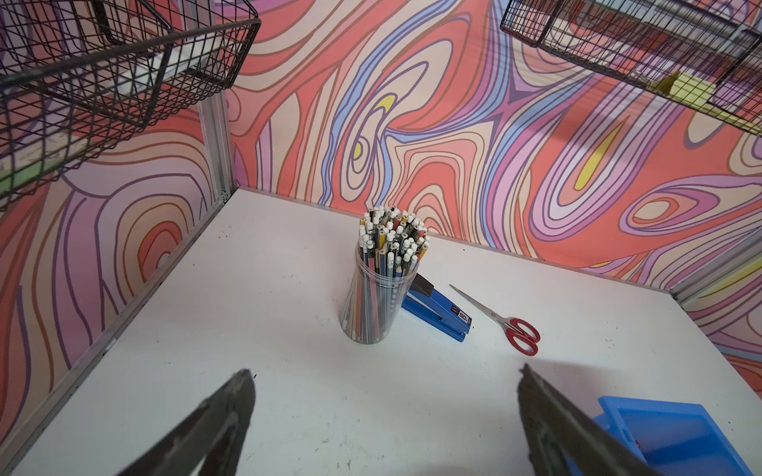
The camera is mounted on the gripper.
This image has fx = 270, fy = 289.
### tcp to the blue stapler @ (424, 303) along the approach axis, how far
28 cm

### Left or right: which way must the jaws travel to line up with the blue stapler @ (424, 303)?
right

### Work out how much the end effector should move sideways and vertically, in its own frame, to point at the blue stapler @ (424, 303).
right by 7 cm, down by 21 cm

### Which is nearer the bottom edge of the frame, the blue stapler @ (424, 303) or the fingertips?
the fingertips

